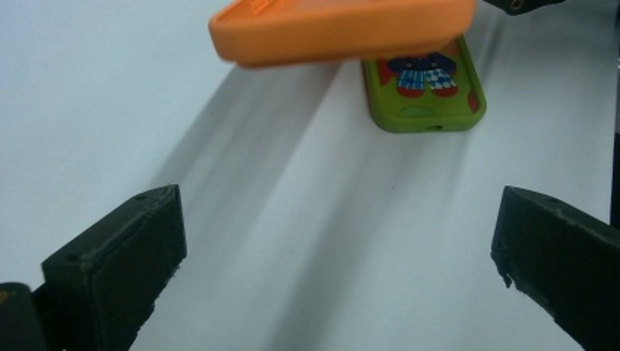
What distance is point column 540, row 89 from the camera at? about 23.3cm
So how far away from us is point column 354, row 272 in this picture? about 17.8cm
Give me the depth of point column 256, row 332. about 16.5cm
